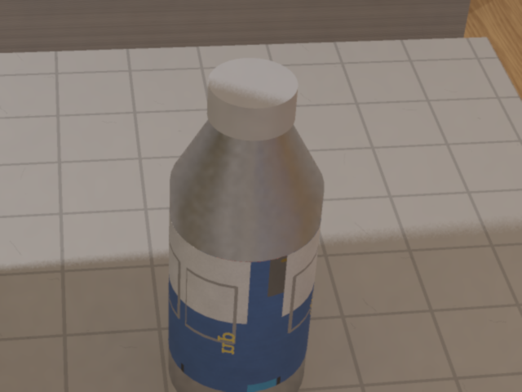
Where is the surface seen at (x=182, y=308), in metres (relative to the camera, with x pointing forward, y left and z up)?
(0.444, 0.029, -0.041)

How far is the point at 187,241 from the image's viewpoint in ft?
1.382

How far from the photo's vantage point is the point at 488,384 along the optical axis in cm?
48.8

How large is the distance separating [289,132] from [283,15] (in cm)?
34.8

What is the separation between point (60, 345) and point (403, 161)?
202mm

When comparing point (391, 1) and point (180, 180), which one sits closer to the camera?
point (180, 180)

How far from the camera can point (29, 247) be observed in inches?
21.12

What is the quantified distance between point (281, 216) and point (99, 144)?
0.211 metres

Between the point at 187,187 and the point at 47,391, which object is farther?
the point at 47,391

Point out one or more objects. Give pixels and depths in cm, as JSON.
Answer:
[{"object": "bottle", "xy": [243, 238], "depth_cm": 40.9}]

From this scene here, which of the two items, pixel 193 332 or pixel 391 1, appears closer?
pixel 193 332

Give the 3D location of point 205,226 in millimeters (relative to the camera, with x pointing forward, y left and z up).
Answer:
(410, 19, -10)

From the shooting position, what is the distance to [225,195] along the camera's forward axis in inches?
15.96

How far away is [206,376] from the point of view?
455mm

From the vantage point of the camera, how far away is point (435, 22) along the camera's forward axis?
0.765 metres

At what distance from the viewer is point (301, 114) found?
24.69 inches

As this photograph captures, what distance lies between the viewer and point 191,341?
0.449 meters
